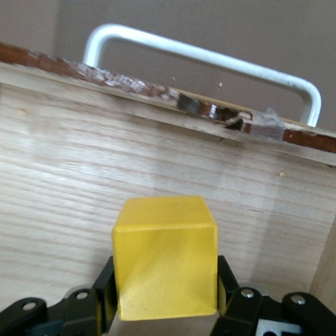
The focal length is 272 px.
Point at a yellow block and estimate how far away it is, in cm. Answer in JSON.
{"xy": [164, 266], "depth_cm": 12.3}
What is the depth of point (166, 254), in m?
0.123
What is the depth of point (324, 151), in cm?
15.9
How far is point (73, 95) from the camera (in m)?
0.161
